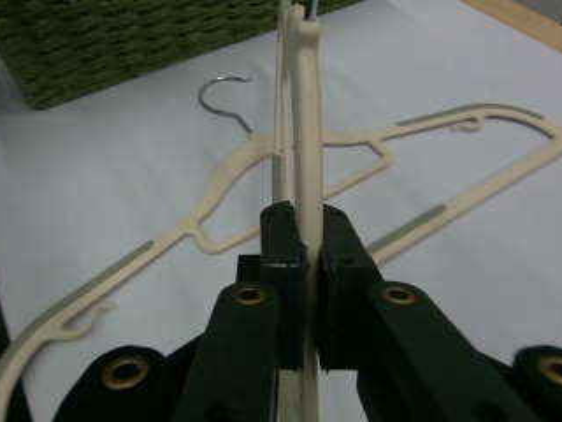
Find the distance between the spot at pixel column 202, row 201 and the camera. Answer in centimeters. Estimated at 25.0 centimeters.
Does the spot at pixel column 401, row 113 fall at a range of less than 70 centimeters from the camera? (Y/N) Y
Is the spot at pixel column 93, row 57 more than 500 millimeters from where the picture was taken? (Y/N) N
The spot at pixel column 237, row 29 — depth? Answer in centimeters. About 35.0 centimeters from the camera.
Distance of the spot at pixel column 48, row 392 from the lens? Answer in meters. Estimated at 0.182 meters.
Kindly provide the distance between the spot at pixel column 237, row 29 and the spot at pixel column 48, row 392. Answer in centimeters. Best guess: 31.6 centimeters.
